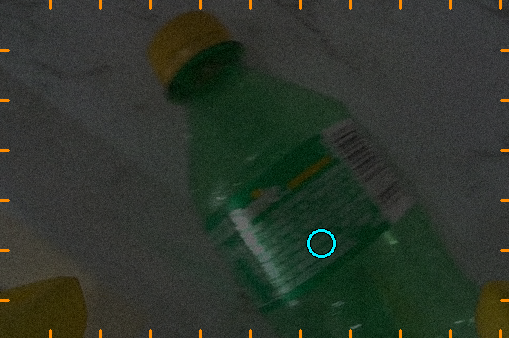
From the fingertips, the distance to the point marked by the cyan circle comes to two centimetres.
